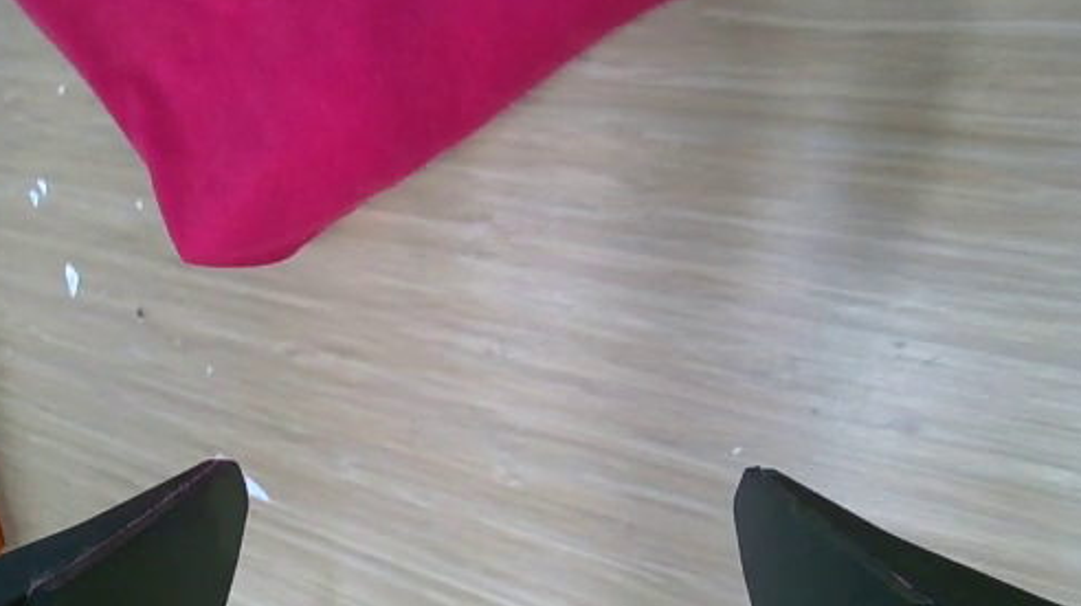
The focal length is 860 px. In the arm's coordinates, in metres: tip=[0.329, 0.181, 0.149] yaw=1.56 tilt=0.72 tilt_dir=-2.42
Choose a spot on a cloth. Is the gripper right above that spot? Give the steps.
Cloth: at (293, 25)
Spot straight below the gripper: (716, 300)
Gap right in the image: about -0.129 m
Gap up in the image: about 0.077 m
Image right, in the arm's axes = (cos(yaw), sin(yaw)) = (cos(1.56), sin(1.56)) = (0.011, 1.000)
Image up, in the arm's axes = (-sin(yaw), cos(yaw)) = (-1.000, 0.011)
Move = gap right * image right + gap up * image up = -0.129 * (0.011, 1.000) + 0.077 * (-1.000, 0.011) = (-0.078, -0.128) m
Goal = tip + move = (0.329, 0.181) + (-0.078, -0.128) = (0.251, 0.053) m
Distance to move = sqrt((-0.078)^2 + (-0.128)^2) = 0.150 m
Lined up (within 0.02 m)? 0.150 >= 0.02, so no
